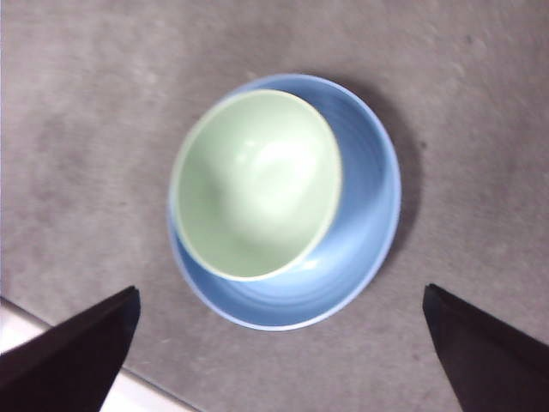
the green bowl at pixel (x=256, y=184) distance from viewpoint (cm): 33.2
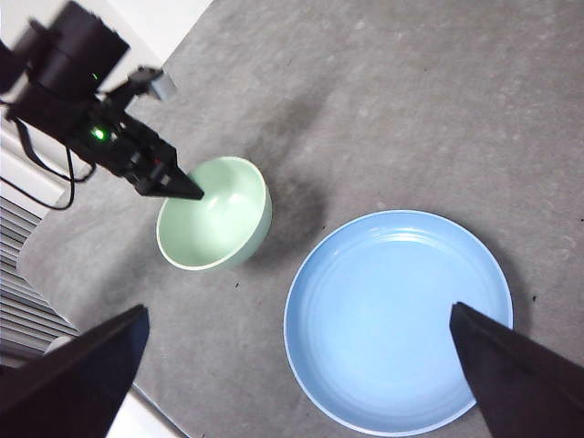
the plate at pixel (x=371, y=353) distance from viewpoint (cm): 36.4
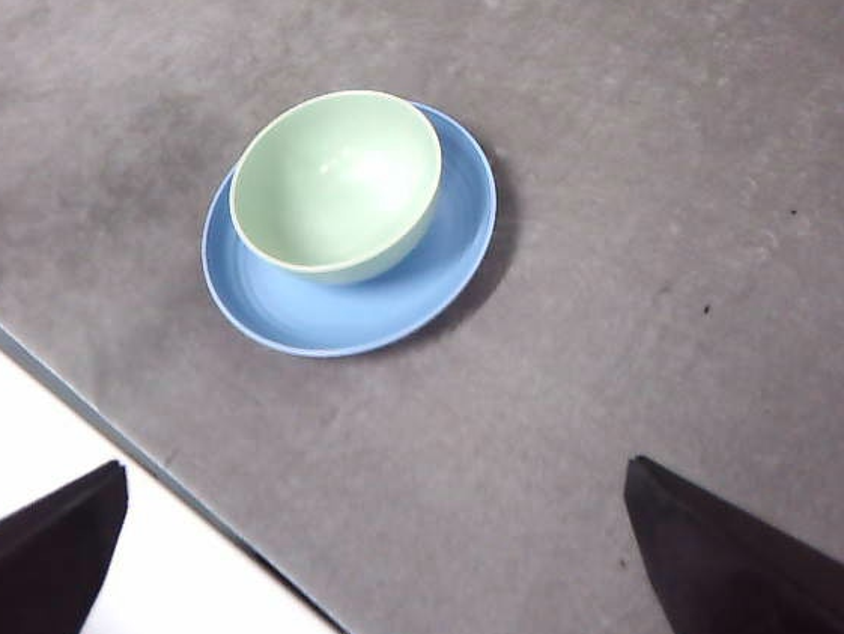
the plate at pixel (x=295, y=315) distance from viewpoint (cm): 43.7
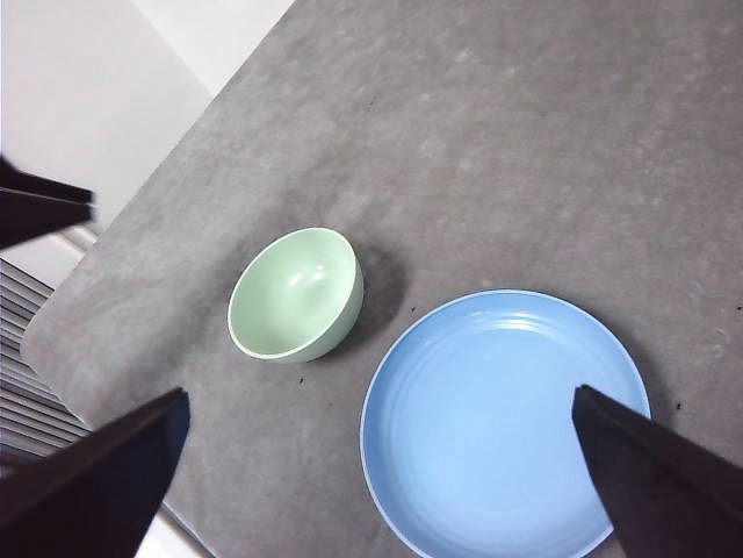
the green bowl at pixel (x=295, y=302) distance from viewpoint (cm): 53.1
